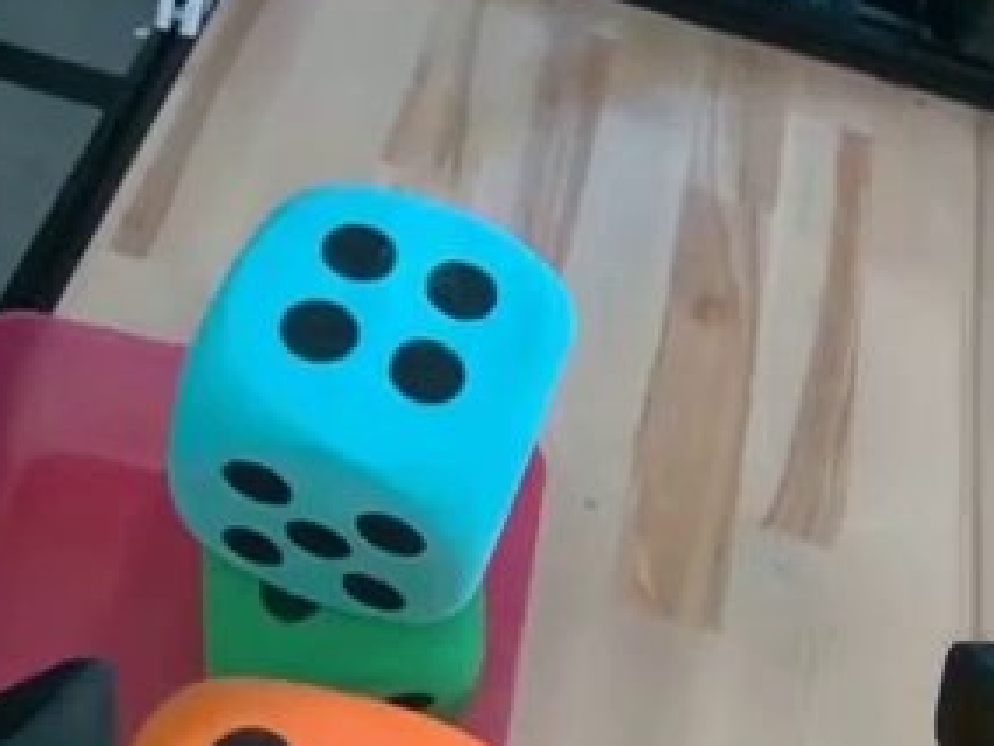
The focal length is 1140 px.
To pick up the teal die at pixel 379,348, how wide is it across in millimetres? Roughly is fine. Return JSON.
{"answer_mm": 77}
